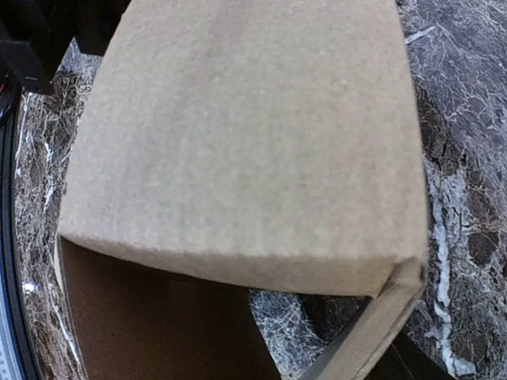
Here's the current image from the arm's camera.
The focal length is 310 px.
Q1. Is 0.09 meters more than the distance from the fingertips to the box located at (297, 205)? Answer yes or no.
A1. yes

